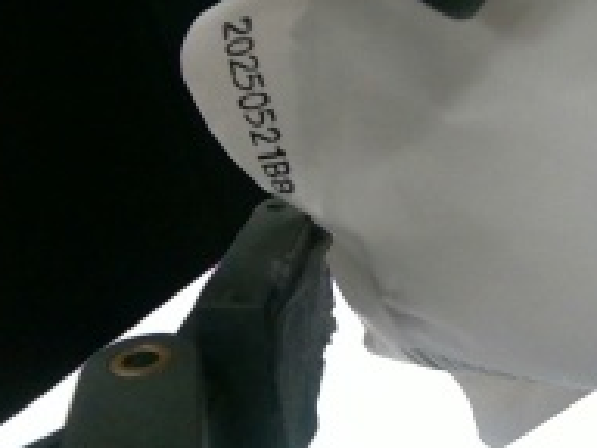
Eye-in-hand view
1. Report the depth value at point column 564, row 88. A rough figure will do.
6cm.
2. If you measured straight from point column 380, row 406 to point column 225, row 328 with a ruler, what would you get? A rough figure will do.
26cm.
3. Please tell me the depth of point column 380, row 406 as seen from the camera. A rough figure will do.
32cm.
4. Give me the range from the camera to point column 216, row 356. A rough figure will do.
8cm.
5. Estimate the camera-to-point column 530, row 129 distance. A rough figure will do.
6cm.
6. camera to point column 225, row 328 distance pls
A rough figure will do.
8cm.
